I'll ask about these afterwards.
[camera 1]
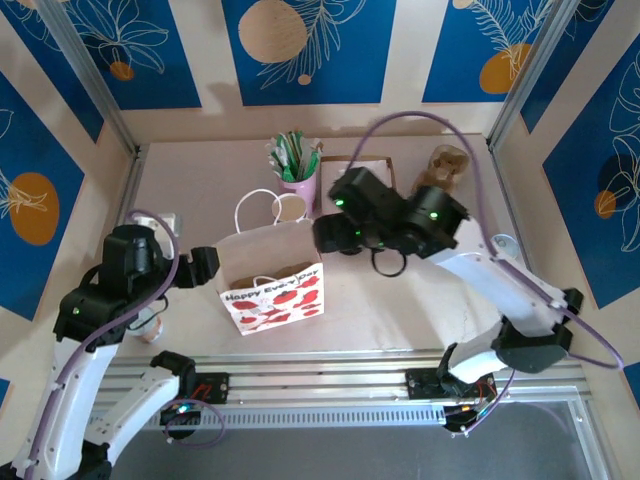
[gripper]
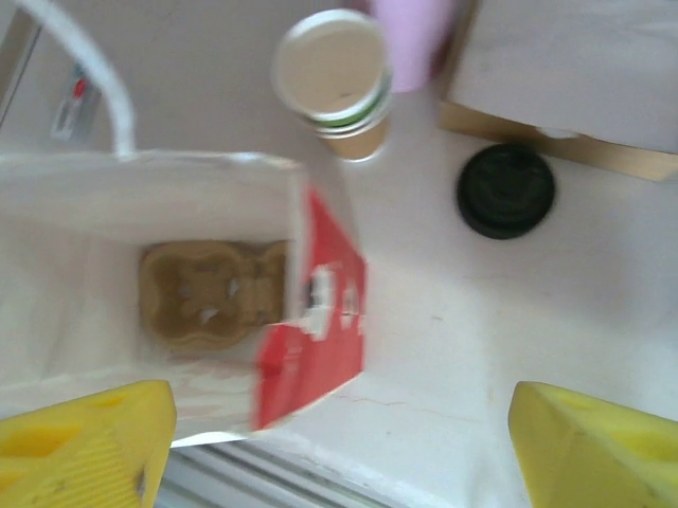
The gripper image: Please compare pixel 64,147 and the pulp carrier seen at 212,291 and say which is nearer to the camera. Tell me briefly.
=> Should be the pulp carrier seen at 212,291.
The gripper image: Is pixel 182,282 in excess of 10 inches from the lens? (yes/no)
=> Yes
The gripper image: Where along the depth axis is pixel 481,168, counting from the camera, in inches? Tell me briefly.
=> Roughly 15.0 inches from the viewpoint.
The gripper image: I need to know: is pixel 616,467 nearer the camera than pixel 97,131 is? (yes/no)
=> Yes
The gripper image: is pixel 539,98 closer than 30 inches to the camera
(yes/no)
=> Yes
